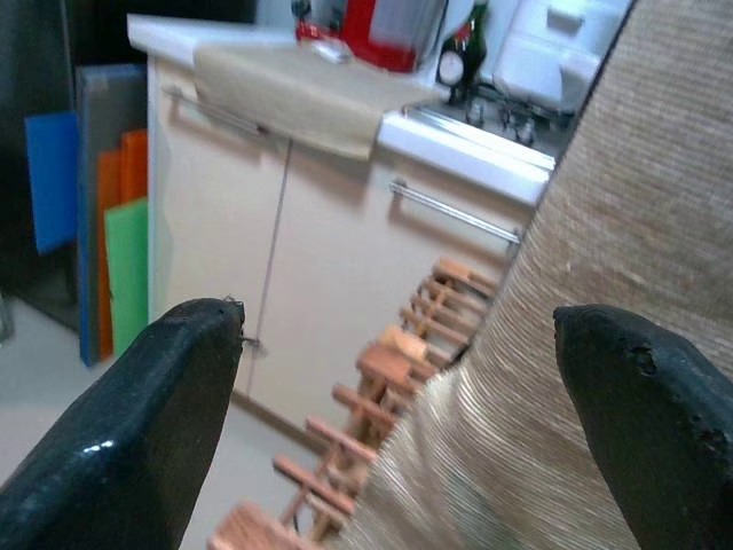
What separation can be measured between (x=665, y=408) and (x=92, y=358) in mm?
1246

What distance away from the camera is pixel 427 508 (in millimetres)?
180

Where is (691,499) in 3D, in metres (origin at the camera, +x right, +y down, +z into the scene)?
(0.045, 0.032, 0.064)

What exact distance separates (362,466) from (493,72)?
77.4 centimetres

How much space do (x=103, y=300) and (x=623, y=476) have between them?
3.663 ft

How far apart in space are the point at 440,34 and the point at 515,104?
356mm

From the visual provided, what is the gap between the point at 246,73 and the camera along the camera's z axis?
2.257 ft

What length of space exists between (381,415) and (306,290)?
457 mm

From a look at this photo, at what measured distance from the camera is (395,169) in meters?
0.666

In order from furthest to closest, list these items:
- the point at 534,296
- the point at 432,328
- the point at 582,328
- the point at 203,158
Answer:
the point at 203,158 > the point at 432,328 > the point at 534,296 > the point at 582,328

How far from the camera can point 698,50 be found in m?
0.099

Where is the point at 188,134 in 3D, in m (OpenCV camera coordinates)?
(-0.315, -0.237, 0.810)

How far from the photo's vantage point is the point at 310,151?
718 millimetres

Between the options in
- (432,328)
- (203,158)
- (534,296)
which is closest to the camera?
(534,296)

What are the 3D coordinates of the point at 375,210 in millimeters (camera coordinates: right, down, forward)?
(13, -91, 709)

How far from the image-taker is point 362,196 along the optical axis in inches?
27.97

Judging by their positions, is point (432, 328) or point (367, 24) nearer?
point (432, 328)

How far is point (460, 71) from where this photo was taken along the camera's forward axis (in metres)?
0.974

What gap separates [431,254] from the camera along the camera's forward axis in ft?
2.286

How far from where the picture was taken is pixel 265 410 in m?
1.125

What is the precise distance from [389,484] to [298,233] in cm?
62.9

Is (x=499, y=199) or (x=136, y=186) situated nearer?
(x=499, y=199)
